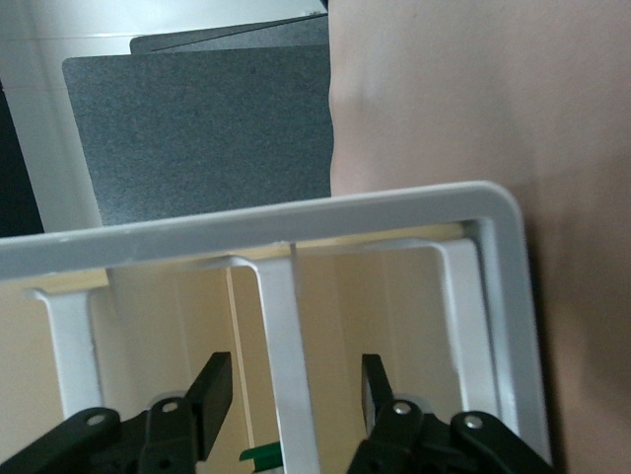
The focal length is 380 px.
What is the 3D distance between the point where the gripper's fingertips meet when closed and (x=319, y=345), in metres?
0.027

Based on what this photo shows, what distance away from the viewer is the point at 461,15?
0.167 m

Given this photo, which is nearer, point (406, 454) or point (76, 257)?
point (406, 454)

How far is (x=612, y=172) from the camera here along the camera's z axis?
4.03 inches

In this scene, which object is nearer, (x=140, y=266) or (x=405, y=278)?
(x=140, y=266)

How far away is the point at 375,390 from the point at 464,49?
148 mm

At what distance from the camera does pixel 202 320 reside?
14.7cm

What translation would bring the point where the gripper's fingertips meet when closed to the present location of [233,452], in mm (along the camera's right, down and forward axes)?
(-30, 38, 16)

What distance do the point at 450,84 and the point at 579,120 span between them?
0.084 metres

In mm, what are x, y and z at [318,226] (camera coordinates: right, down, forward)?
(0, -5, 123)

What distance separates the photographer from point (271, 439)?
182 millimetres

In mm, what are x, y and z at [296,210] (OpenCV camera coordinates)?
(-7, -10, 120)

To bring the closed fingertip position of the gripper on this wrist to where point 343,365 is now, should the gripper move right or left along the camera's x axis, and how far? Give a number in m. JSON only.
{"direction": "right", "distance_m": 0.021}

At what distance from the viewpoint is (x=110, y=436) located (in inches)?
4.14

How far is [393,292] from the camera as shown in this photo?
150 mm

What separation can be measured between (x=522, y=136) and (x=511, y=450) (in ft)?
0.337

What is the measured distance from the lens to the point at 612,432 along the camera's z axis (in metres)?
0.112

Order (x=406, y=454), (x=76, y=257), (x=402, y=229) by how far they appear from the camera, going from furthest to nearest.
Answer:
1. (x=402, y=229)
2. (x=76, y=257)
3. (x=406, y=454)

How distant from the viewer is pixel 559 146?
12.0cm

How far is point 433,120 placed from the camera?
206 millimetres

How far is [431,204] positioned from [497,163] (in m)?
0.047

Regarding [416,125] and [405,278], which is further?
[416,125]

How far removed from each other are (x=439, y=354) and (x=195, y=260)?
0.324 feet

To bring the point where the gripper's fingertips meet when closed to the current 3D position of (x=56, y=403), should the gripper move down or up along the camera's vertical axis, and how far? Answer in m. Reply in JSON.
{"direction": "down", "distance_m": 0.022}

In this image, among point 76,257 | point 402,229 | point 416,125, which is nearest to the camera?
point 76,257

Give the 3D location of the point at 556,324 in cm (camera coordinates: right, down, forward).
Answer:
(8.2, 2.9, 13.0)
